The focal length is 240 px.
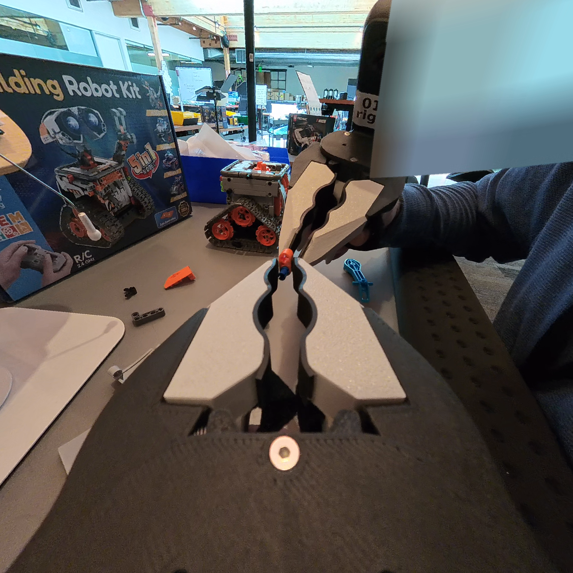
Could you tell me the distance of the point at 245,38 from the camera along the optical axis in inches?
47.45

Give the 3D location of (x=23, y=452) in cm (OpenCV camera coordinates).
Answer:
(-17.8, 11.3, 16.3)

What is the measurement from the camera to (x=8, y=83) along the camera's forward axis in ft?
0.78

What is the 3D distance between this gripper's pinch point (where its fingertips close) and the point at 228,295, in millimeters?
59

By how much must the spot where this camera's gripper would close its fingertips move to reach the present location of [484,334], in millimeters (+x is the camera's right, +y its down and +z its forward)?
(205, 65, 97)

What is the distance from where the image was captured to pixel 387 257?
413mm

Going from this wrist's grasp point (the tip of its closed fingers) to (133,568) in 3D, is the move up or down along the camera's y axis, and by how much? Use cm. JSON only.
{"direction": "down", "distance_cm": 5.8}

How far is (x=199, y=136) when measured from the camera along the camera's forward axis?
1.626 feet

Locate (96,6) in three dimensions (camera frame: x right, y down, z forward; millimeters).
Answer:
(-3893, -5734, 4927)

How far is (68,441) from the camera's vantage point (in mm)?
168

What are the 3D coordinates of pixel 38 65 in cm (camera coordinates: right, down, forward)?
(-26.3, -23.4, 25.4)

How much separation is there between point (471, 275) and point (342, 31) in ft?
19.66

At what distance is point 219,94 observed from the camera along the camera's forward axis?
270.2 cm

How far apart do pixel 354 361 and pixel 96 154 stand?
0.42m

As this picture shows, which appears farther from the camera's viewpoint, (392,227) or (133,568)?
(392,227)

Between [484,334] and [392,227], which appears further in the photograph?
[392,227]

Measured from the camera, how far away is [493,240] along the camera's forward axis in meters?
0.35

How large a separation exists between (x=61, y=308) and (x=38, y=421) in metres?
0.14

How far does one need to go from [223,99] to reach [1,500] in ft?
11.86

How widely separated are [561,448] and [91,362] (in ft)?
1.24

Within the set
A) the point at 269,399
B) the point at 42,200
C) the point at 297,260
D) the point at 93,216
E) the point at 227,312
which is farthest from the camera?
the point at 93,216

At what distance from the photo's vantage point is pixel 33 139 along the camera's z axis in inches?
10.30

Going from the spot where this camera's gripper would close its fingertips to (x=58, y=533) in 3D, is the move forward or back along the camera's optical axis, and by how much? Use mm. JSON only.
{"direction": "back", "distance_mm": 109}

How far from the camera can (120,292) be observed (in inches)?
12.05

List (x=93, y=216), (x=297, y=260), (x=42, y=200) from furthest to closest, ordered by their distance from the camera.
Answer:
(x=93, y=216) > (x=42, y=200) > (x=297, y=260)

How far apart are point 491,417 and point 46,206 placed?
489 mm
